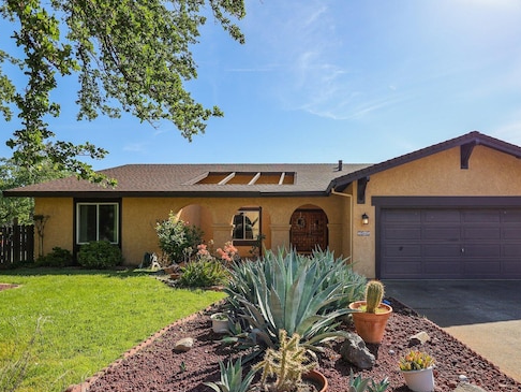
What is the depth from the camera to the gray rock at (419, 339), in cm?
402.5
